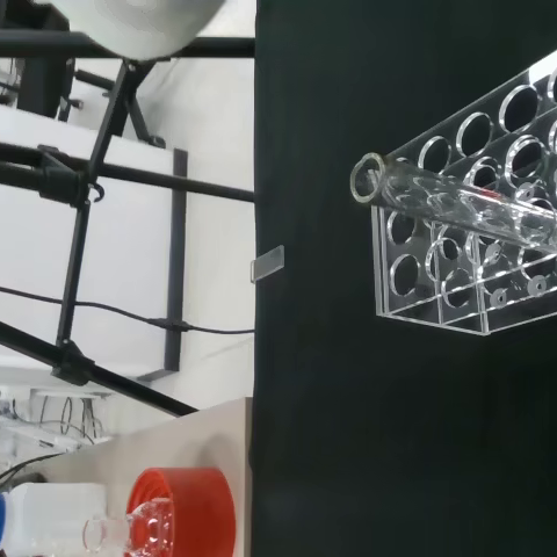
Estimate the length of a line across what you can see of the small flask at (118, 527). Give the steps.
Actual size ≈ 6.0 cm
Edge pixels: (84, 527), (172, 527)
Size in the image = 172 − 84 = 88 px
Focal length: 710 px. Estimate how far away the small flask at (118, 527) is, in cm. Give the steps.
Distance from the camera = focal length × actual size / size in the image = 710 × 6.0 / 88 = 48.4 cm
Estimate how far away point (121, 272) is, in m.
2.283
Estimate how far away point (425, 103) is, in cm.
43.6
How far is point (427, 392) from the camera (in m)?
0.390
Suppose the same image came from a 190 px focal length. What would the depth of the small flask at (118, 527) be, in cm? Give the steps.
Distance from the camera = focal length × actual size / size in the image = 190 × 6.0 / 88 = 13.0 cm
